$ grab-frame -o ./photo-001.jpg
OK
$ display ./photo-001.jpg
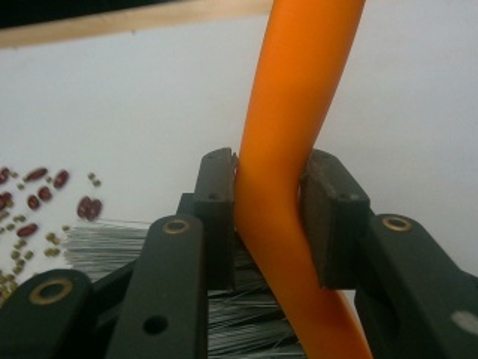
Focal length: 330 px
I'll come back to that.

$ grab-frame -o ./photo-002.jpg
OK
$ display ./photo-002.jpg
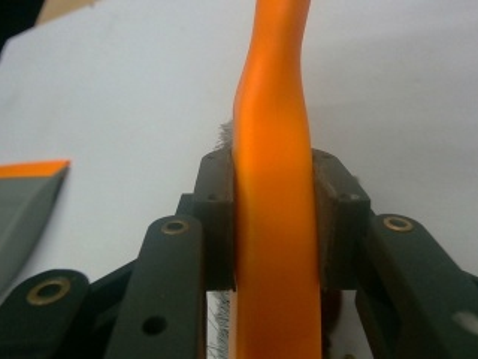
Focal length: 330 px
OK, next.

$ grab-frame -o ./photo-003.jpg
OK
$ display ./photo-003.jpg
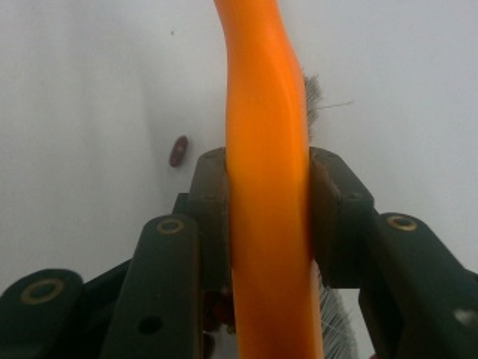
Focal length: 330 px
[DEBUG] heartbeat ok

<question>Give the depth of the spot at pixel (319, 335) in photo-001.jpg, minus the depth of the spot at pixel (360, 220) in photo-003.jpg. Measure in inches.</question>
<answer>0.8 in</answer>
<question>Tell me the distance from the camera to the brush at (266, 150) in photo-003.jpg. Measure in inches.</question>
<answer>About 3.4 in</answer>
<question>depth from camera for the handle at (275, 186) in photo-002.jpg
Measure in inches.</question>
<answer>About 3.4 in</answer>
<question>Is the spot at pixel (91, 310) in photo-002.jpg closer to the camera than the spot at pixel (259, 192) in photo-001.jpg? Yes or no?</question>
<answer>Yes</answer>
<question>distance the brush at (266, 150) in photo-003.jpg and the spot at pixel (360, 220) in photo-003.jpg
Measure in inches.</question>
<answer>About 1.1 in</answer>
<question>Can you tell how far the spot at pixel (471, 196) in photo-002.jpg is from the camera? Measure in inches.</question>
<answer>About 4.5 in</answer>
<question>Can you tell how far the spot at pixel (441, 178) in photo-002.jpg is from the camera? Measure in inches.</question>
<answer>About 4.7 in</answer>
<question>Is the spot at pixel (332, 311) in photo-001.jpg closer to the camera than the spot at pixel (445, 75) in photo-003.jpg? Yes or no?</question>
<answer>Yes</answer>
